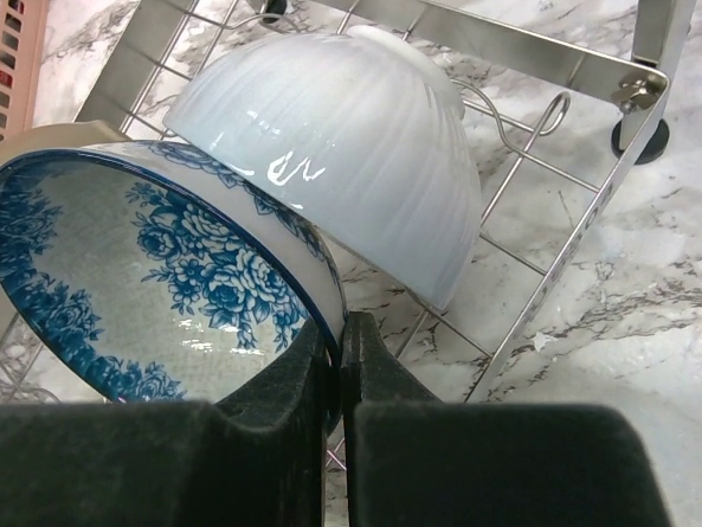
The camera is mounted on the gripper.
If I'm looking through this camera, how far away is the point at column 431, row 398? About 8.2 cm.
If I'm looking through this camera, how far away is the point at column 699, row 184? About 20.0 cm.
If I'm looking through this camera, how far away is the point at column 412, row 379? About 9.0 cm.
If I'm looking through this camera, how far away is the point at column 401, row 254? About 12.6 cm.
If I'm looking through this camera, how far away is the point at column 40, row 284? About 16.0 cm.
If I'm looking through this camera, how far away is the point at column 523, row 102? About 24.1 cm.
